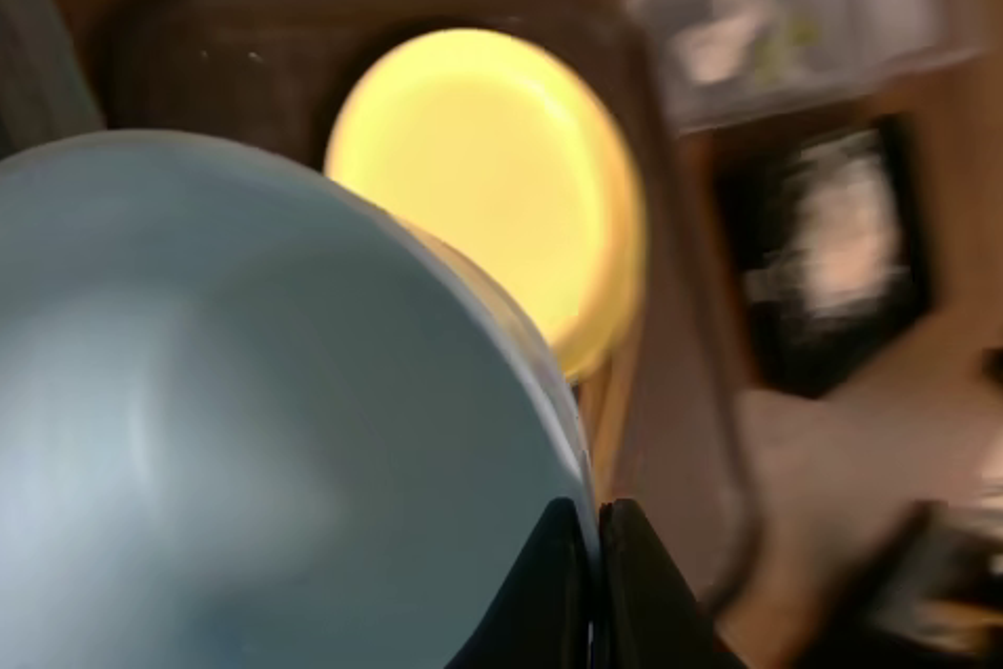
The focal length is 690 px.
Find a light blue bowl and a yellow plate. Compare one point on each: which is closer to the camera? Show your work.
Light blue bowl: pixel (244, 440), depth ≈ 13.8 cm
Yellow plate: pixel (478, 144), depth ≈ 35.8 cm
Comparison: 13.8 < 35.8
Answer: light blue bowl
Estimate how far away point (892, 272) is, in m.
0.653
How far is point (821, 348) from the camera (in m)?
0.568
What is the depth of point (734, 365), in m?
0.493
